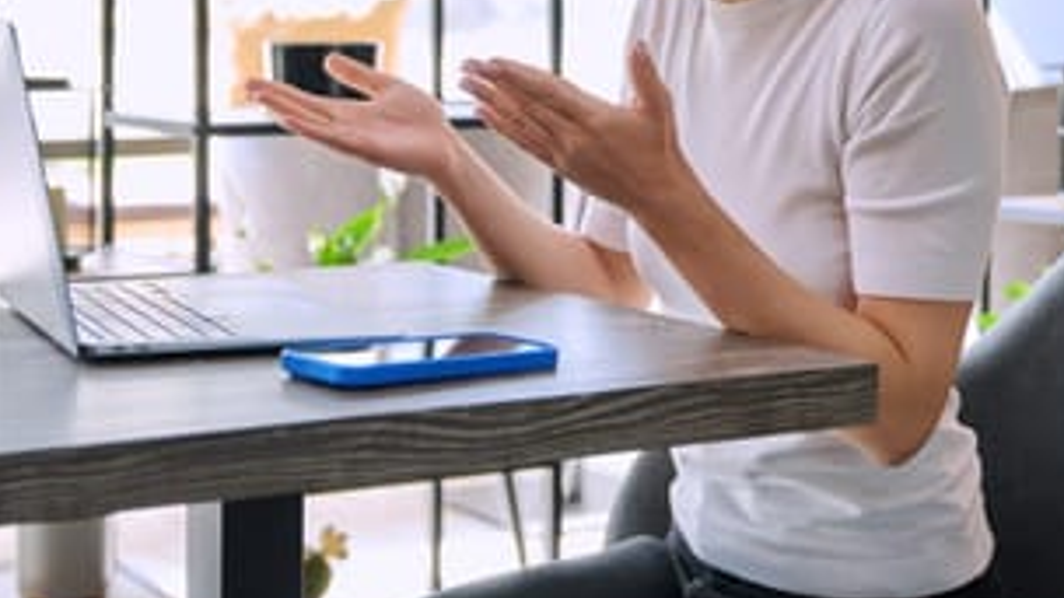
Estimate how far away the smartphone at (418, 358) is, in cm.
121.2
